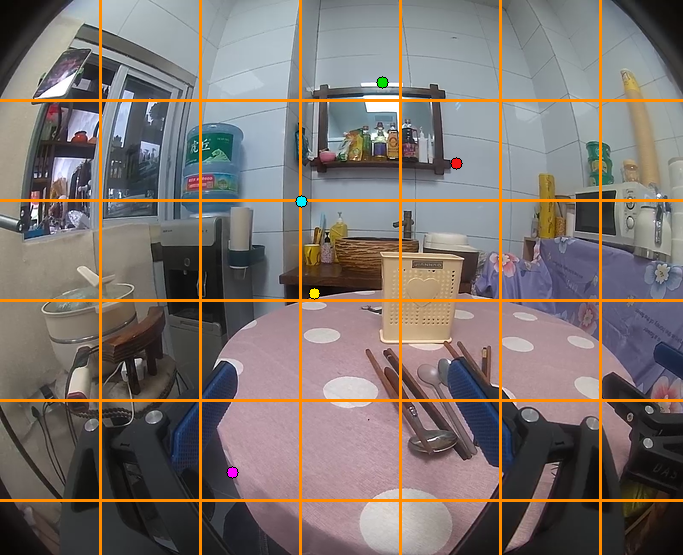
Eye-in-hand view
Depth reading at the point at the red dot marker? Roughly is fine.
approx. 1.3 meters
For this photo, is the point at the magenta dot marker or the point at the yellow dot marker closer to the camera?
the point at the magenta dot marker
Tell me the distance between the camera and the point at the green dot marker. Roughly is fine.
approx. 1.2 meters
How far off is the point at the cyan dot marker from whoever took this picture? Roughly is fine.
approx. 1.3 meters
